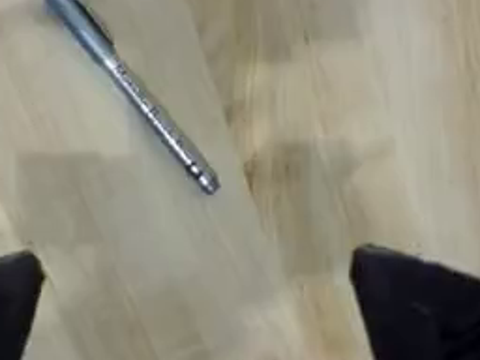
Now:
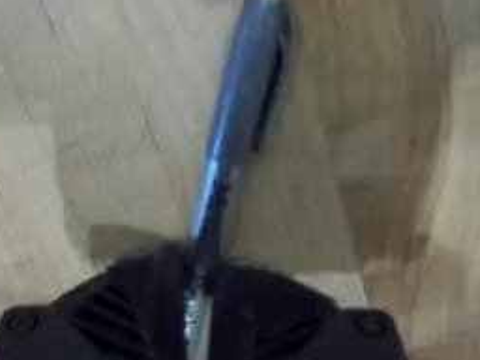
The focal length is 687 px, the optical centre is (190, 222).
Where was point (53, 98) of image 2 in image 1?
[53, 19]
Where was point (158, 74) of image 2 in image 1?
[108, 2]
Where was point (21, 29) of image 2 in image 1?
out of view
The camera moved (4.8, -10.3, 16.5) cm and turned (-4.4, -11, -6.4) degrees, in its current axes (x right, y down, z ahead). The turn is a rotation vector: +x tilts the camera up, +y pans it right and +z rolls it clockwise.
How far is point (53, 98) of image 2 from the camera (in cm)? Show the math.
In image 1: (53, 19)
Lens distortion: small
Without the rotation = (53, 19) rotated by (4.4, 11, 6.4) degrees = (211, -43)
Disparity in x = 211 − 53 = 158 px
Pixels from centre = 211 − 190 = 21 px
Depth = (focal length × move right − pixels from centre × move ahead) ÷ disparity = (687 × 4.8 − 21 × 16.5) ÷ 158 = (3297.6 − 346.5) ÷ 158 = 2951.1 ÷ 158 = 18.7 cm
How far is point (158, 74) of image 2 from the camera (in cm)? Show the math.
In image 1: (108, 2)
Lens distortion: small
Without the rotation = (108, 2) rotated by (4.4, 11, 6.4) degrees = (268, -58)
Disparity in y = -58 − 74 = -132 px
Pixels from centre = -58 − 222 = -280 px
Depth = (focal length × move down − pixels from centre × move ahead) ÷ disparity = (687 × (-10.3) − (-280) × 16.5) ÷ (-132) = (-7076.1 − (-4620)) ÷ (-132) = -2456.1 ÷ (-132) = 18.6 cm
